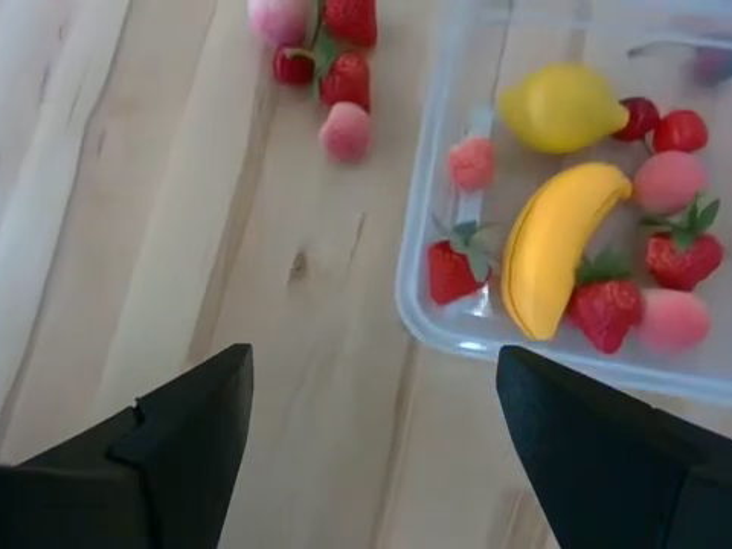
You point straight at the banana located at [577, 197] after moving 11 centimetres right and 1 centimetre up.
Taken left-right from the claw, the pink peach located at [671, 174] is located 16 centimetres right.
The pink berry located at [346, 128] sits 18 centimetres from the gripper's fingertips.
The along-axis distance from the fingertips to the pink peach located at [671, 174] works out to 15 centimetres.
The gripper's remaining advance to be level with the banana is 14 centimetres.
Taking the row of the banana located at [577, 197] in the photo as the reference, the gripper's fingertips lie below it.
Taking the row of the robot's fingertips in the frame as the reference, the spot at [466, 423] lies below it.
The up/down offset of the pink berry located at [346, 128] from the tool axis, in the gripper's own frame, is 4 centimetres up.
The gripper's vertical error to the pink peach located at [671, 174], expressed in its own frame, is 2 centimetres up.
